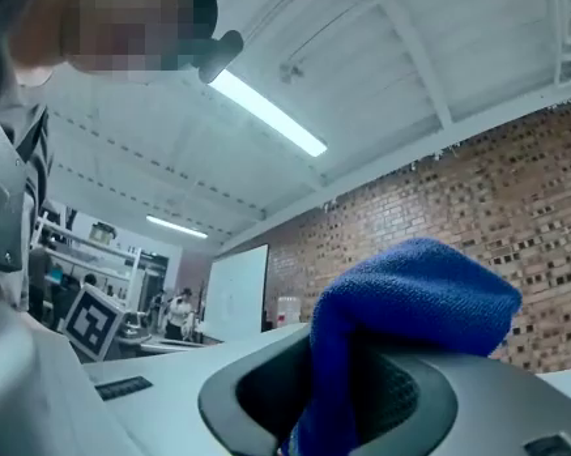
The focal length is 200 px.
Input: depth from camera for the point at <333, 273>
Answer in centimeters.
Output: about 221.5 cm
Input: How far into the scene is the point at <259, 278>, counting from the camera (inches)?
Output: about 74.2 in
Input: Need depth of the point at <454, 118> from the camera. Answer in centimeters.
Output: about 162.8 cm
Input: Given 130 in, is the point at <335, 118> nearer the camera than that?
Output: yep
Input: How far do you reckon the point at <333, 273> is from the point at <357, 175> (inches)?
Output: about 52.0 in
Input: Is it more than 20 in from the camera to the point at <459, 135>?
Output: yep
